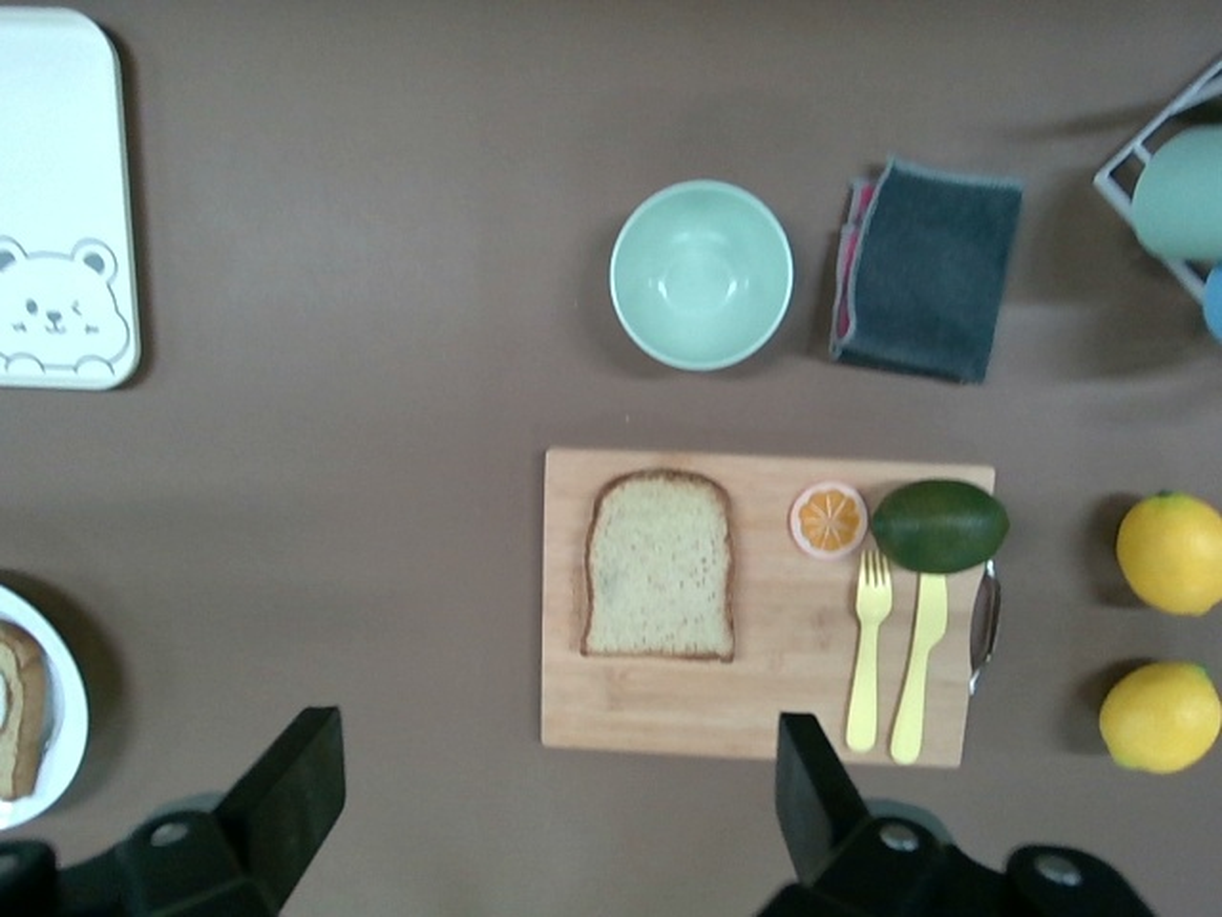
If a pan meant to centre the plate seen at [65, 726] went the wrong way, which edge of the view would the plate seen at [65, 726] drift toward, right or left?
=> Left
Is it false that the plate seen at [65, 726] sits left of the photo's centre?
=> No
